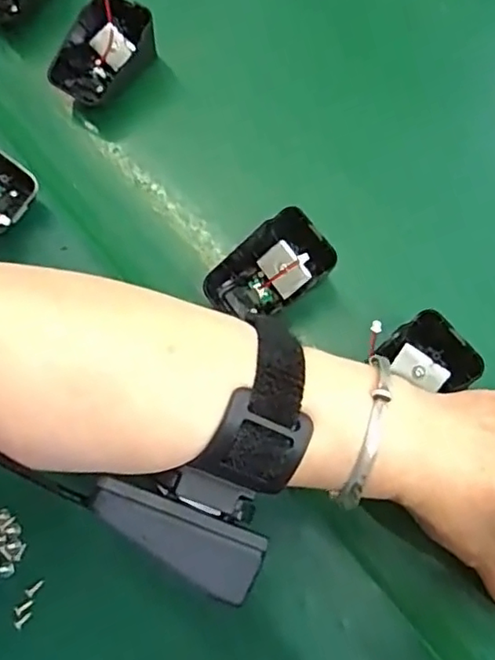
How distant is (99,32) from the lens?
390mm

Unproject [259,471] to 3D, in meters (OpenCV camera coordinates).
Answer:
(0.006, 0.051, 0.228)

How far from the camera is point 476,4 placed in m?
0.479

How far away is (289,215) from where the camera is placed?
33.5 cm

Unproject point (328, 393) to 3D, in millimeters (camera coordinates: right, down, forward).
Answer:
(33, 24, 240)

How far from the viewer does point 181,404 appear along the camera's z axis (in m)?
0.217

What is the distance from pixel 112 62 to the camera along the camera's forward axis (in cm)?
39.1

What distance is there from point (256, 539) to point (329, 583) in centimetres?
8.5

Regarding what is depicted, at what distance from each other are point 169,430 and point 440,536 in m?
0.124

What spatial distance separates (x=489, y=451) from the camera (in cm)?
25.0

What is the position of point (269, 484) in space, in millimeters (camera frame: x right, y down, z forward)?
(9, 56, 231)

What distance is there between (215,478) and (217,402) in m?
0.040

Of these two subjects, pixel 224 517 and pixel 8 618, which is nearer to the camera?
pixel 224 517

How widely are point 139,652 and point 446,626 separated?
150 mm

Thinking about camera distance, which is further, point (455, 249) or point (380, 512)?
point (455, 249)

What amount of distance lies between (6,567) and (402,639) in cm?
19.7

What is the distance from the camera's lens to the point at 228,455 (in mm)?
225

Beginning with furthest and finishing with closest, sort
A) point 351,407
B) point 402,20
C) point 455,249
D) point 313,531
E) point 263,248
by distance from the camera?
point 455,249
point 402,20
point 263,248
point 313,531
point 351,407

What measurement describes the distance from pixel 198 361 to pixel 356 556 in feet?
0.490

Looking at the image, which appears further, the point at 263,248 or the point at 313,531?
the point at 263,248

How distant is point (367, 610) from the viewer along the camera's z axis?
0.305m

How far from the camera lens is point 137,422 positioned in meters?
0.217

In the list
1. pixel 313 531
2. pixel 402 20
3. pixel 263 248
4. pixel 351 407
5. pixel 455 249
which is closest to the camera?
pixel 351 407
